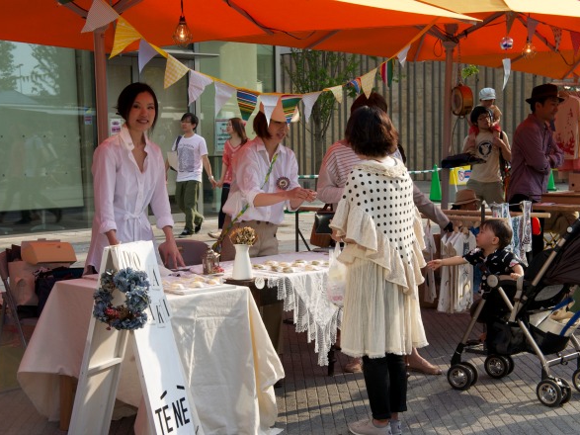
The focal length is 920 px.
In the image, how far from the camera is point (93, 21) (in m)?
5.13

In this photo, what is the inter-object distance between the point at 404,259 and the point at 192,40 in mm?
3687

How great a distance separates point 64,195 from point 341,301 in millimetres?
9364

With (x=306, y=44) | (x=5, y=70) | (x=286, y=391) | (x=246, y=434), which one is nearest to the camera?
(x=246, y=434)

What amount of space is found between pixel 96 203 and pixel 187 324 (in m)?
1.02

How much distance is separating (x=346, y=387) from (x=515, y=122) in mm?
17183

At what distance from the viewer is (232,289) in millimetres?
4838

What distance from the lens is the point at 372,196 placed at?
4667mm

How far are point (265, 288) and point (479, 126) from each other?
483 cm

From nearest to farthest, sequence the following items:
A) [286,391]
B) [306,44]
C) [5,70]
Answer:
[286,391] < [306,44] < [5,70]

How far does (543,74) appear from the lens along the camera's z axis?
11671 millimetres

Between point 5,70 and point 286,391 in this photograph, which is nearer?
point 286,391

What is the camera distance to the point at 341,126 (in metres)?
23.1

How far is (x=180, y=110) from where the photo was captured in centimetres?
1496

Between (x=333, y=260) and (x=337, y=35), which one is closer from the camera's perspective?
(x=333, y=260)

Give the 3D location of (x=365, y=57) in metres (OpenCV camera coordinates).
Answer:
(1.87, -3.98, 22.84)

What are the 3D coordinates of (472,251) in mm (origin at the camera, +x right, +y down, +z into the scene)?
(1202, 224, 6028)

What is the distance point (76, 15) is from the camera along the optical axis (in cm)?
709

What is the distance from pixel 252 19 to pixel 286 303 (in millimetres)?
3026

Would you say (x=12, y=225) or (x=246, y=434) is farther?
(x=12, y=225)

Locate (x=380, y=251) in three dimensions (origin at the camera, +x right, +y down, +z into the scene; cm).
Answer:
(46, 17, 465)

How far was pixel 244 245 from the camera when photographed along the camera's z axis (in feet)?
16.8

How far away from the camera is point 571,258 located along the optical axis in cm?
544
